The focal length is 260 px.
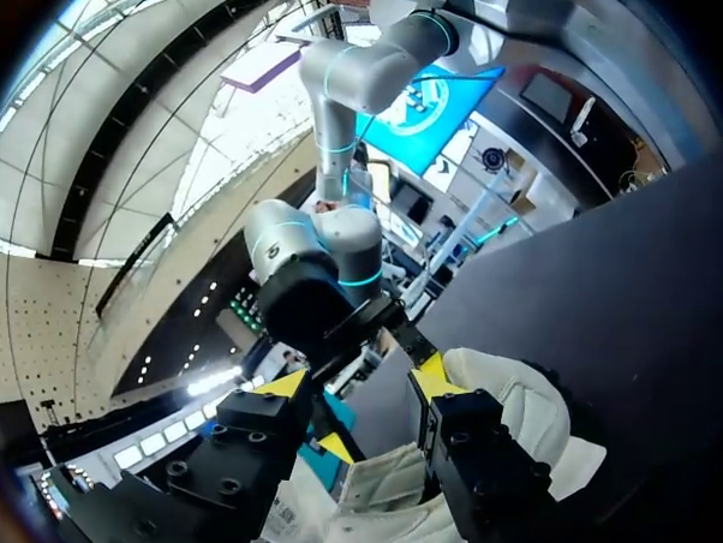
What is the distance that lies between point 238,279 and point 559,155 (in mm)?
7034

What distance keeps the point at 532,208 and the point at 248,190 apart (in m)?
5.799

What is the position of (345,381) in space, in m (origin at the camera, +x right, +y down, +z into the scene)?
(-0.133, 0.902, 1.949)

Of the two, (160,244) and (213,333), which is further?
(213,333)

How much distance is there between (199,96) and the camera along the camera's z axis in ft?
10.319

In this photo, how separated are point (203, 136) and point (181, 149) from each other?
0.566 m

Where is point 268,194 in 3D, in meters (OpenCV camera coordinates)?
(-2.255, -1.887, 5.687)

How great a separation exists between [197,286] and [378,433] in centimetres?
680.9

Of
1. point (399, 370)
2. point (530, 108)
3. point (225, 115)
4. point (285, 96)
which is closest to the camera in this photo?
point (399, 370)

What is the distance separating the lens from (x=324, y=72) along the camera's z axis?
329 millimetres

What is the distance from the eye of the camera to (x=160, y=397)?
4.499 meters

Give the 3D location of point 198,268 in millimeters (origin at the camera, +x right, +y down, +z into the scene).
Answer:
(-3870, -84, 5166)

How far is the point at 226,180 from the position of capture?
210.82 inches

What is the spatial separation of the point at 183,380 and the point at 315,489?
7.579 metres

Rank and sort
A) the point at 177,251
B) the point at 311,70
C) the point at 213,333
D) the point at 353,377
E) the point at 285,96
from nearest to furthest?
the point at 311,70, the point at 353,377, the point at 285,96, the point at 177,251, the point at 213,333

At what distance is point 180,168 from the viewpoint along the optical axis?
422.6 centimetres

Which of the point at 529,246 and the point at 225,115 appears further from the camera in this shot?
the point at 225,115

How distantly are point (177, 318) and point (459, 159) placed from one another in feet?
24.043

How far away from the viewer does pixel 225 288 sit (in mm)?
6212

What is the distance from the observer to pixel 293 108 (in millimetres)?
4893

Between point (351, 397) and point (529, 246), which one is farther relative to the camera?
point (351, 397)

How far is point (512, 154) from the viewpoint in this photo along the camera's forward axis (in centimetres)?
233.2

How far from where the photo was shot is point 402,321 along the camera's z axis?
0.703ft
